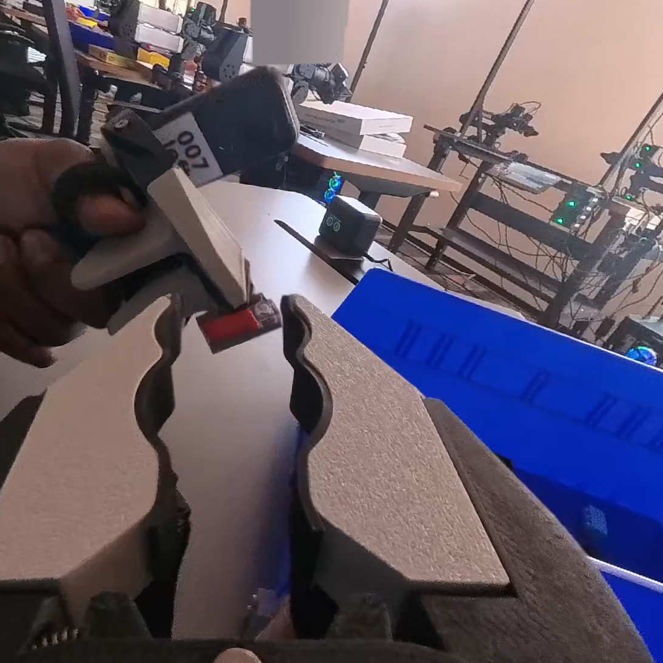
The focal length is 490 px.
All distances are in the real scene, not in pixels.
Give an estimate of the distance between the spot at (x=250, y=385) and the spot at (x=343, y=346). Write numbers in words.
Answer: two hundred forty millimetres
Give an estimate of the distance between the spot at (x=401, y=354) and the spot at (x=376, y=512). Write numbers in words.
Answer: two hundred eighty-seven millimetres
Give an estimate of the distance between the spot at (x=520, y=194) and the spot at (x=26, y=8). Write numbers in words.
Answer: three thousand six hundred seventy-nine millimetres
